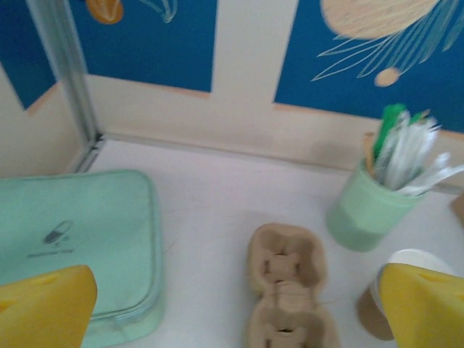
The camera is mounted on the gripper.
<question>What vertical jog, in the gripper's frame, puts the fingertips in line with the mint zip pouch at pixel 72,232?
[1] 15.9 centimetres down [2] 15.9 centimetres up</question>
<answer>[1]</answer>
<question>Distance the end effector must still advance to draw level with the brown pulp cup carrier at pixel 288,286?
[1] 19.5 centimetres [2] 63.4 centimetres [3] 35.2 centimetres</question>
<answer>[1]</answer>
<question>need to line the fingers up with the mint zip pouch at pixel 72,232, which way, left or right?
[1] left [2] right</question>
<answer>[1]</answer>
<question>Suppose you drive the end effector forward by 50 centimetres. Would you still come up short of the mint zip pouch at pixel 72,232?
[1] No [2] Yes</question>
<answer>[1]</answer>
